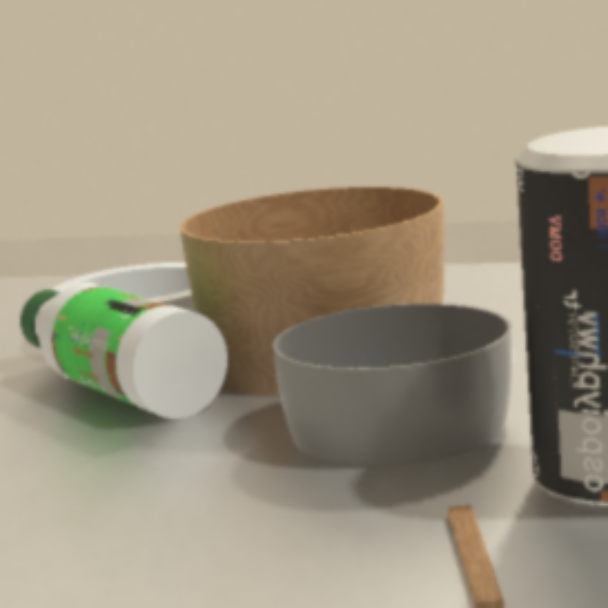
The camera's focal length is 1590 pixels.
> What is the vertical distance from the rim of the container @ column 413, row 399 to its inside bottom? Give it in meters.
0.04 m.
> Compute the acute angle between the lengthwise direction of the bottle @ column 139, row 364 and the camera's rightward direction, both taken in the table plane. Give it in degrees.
55°.
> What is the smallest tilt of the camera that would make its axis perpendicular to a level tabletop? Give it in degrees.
76°.
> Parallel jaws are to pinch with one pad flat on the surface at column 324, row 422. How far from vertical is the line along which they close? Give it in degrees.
83°.
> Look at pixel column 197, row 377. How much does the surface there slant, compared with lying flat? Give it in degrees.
90°.
